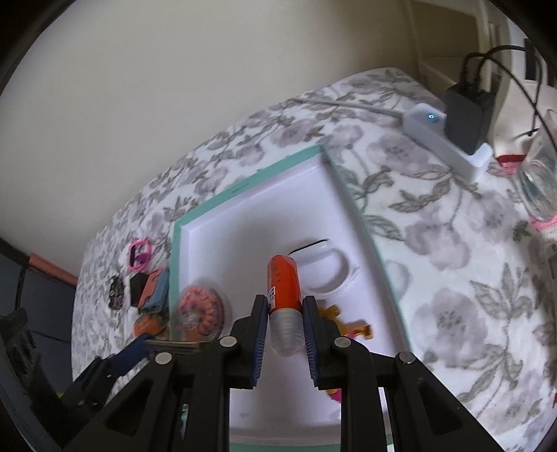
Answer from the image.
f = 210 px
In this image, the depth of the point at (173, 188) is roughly 40cm.
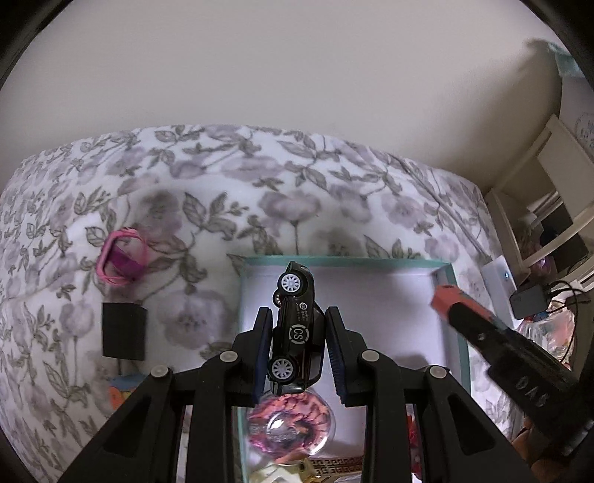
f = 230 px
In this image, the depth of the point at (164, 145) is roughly 28cm.
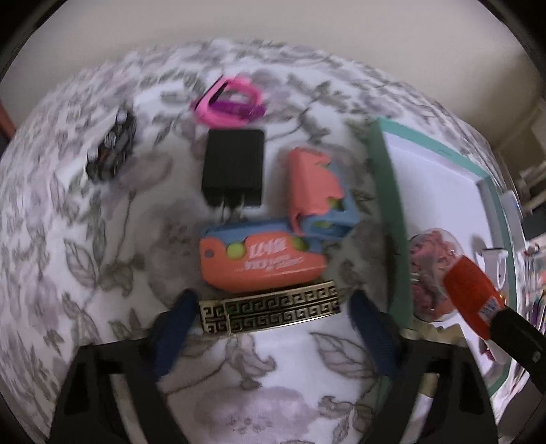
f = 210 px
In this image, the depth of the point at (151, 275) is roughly 12cm.
